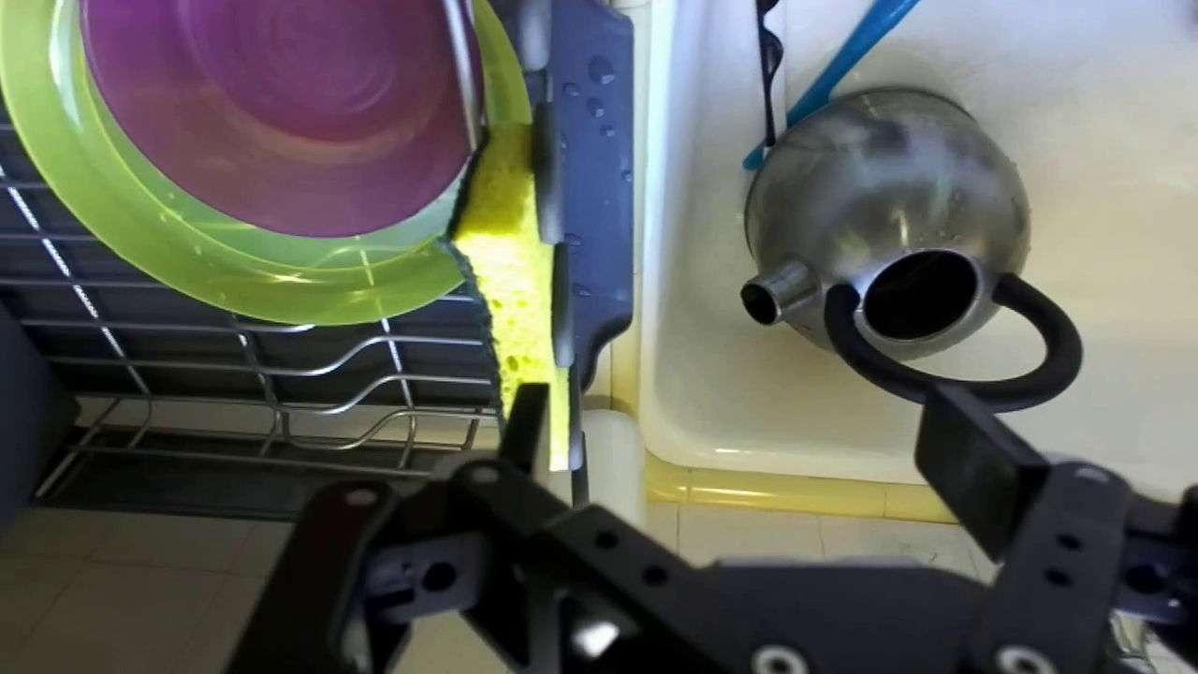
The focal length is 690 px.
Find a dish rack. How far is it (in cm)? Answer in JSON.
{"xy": [247, 405], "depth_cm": 43.4}
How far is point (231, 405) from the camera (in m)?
0.436
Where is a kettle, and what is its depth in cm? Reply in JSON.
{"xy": [887, 227], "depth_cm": 44.2}
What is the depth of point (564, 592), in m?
0.090
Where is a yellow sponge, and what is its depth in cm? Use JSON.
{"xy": [505, 258], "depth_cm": 20.6}
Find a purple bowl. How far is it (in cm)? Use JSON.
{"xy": [284, 99], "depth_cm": 27.5}
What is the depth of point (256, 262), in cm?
31.9
